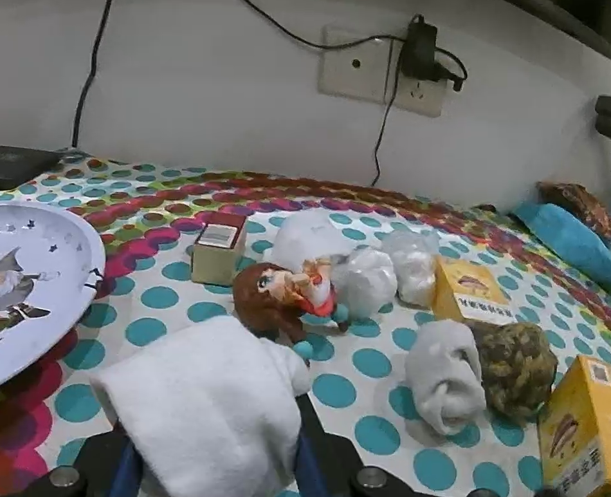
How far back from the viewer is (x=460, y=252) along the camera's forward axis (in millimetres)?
403

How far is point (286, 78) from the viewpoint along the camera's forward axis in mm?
460

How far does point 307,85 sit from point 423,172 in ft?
0.659

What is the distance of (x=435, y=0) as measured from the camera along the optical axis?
42.9 cm

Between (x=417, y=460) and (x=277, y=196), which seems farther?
(x=277, y=196)

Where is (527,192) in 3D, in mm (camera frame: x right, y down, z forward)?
(372, -99, 576)

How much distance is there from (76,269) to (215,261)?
99 mm

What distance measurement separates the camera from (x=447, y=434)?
0.589 feet

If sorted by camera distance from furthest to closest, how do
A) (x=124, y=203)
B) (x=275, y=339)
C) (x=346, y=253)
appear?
(x=124, y=203)
(x=346, y=253)
(x=275, y=339)

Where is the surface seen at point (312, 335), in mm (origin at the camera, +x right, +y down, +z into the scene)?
(5, 53, 241)

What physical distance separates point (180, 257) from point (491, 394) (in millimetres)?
236

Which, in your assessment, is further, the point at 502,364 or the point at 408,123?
the point at 408,123

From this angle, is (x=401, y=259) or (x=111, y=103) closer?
(x=401, y=259)

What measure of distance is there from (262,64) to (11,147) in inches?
13.83

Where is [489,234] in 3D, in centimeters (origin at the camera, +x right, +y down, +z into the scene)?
(24.1, -2.3, 47.7)

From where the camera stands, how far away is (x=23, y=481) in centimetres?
11.0

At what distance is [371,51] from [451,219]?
0.232 m

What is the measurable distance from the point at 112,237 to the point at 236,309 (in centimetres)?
14.6

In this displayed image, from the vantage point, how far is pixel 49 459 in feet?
0.407

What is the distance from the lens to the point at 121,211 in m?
0.347

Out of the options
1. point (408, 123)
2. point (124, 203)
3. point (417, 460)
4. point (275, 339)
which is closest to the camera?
point (417, 460)

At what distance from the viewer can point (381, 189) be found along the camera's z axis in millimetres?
544

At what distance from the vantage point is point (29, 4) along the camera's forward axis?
0.349 m
